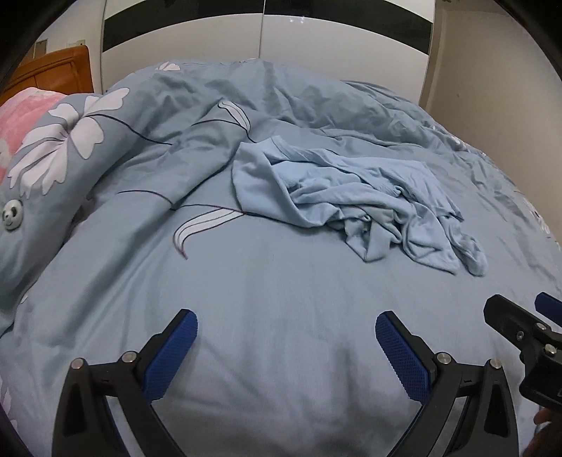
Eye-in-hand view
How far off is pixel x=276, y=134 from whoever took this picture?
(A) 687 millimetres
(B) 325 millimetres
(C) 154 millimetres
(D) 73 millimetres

(B) 325 millimetres

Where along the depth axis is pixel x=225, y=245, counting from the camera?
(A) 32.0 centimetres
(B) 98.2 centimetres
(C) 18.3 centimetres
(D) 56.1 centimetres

(C) 18.3 centimetres

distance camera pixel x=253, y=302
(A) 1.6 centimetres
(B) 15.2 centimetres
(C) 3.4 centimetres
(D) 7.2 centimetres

(B) 15.2 centimetres

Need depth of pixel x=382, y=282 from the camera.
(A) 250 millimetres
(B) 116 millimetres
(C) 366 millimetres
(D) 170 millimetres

(D) 170 millimetres

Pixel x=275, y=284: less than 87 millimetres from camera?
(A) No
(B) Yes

(A) No

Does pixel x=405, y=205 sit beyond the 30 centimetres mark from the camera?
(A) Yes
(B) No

(B) No

